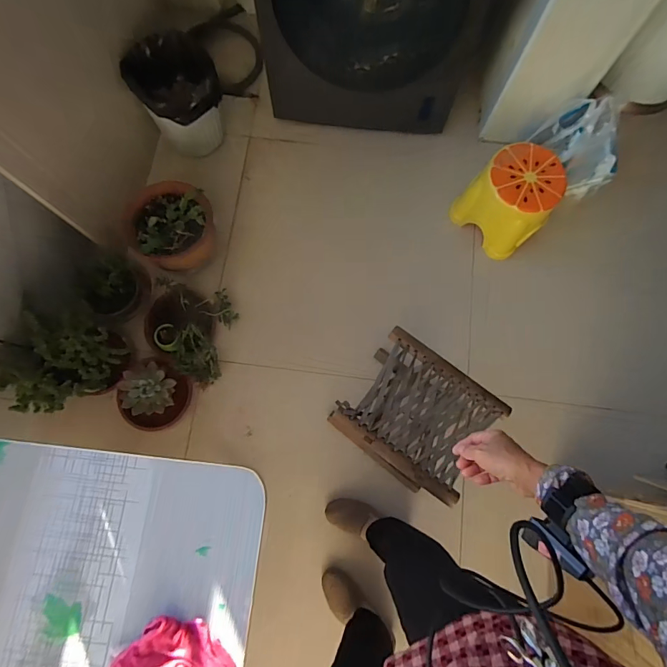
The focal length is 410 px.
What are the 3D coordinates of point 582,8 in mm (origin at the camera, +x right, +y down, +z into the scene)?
(617, -803, 1005)

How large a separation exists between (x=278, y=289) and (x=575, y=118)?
1037 mm

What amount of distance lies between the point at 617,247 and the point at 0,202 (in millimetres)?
1790

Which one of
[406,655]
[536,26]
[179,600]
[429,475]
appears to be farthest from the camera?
[536,26]

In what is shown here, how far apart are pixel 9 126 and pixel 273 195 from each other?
2.395ft

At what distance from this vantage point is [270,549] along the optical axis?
45.06 inches

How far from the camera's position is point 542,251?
4.457 ft

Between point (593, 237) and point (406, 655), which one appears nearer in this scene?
point (406, 655)

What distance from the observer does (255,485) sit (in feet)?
2.35

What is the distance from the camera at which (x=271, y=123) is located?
145.4 centimetres

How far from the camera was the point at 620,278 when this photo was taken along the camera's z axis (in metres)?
1.35

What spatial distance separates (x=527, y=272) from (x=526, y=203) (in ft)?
0.87

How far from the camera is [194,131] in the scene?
134.1 centimetres

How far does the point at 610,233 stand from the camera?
53.88 inches

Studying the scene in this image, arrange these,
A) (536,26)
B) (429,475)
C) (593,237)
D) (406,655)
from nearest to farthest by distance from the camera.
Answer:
(406,655)
(429,475)
(536,26)
(593,237)

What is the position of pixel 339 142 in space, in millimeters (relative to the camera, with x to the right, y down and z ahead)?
(22, -678, 1441)

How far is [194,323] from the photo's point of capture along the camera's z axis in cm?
118.7

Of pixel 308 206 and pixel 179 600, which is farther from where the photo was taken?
pixel 308 206

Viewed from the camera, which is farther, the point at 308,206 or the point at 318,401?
the point at 308,206

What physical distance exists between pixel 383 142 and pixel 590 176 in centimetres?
67.9

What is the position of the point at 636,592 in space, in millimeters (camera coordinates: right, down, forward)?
(247, 211, 331)

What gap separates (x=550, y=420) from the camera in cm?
120.3

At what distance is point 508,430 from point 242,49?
1.63m
